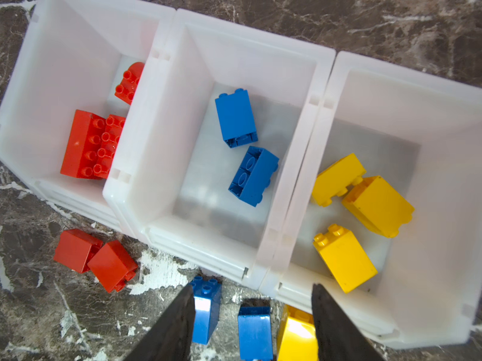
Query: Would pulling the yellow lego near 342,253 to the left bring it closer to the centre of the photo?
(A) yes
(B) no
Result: A
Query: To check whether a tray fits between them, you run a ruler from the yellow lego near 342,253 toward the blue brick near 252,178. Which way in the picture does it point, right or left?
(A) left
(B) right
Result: A
